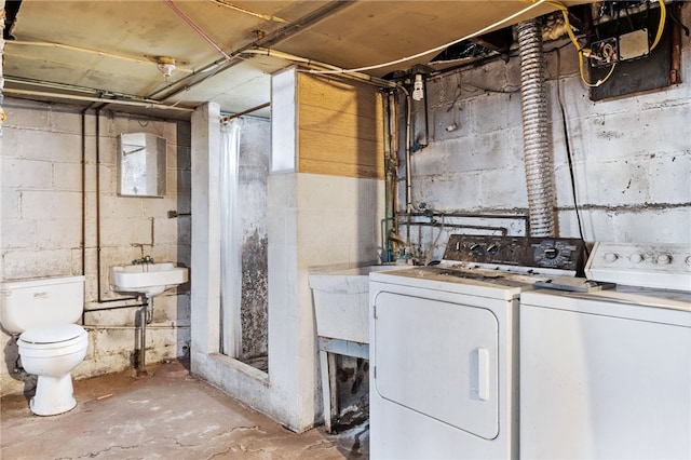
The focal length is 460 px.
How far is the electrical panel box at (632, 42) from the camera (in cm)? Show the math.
Opposite edges: (634, 30), (634, 58)
Physical size ≈ 11.7 cm
Apparent size = 58 − 30 = 28 px
Depth = focal length × physical size / apparent size = 460 × 11.7 / 28 = 192.2 cm
